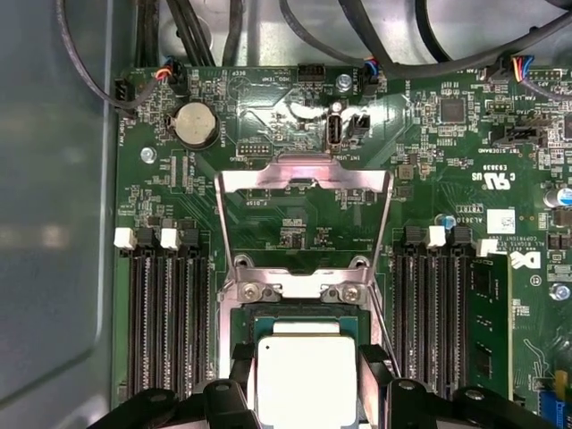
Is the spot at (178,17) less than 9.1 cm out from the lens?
No.
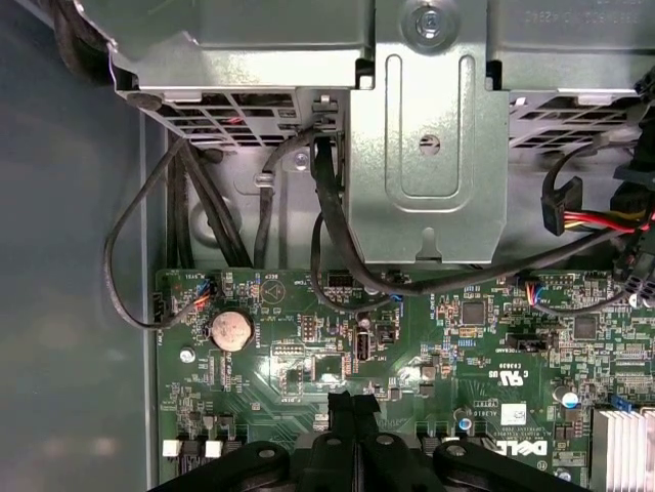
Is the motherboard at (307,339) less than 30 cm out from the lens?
Yes.
